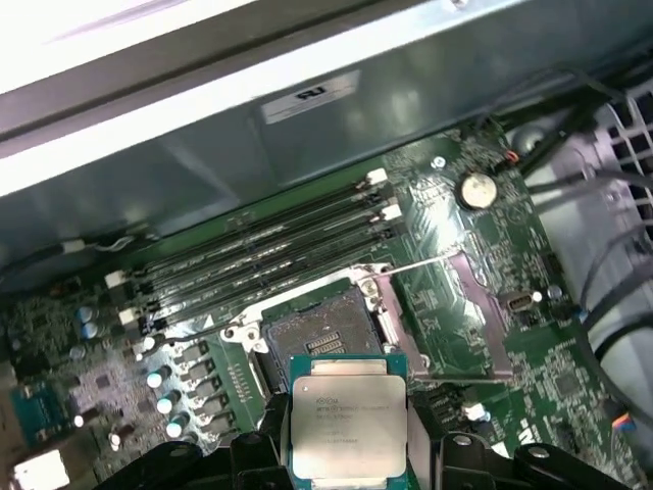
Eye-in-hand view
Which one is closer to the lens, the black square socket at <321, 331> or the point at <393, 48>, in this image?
The point at <393, 48>.
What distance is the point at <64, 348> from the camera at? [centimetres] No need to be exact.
Roughly 22 cm.
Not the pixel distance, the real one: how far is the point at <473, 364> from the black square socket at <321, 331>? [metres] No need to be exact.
Roughly 0.09 m.
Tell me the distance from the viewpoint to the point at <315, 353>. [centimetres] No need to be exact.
Roughly 23 cm.
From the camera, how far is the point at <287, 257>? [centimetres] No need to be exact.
Roughly 23 cm.
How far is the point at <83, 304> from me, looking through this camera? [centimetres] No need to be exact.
Roughly 22 cm.
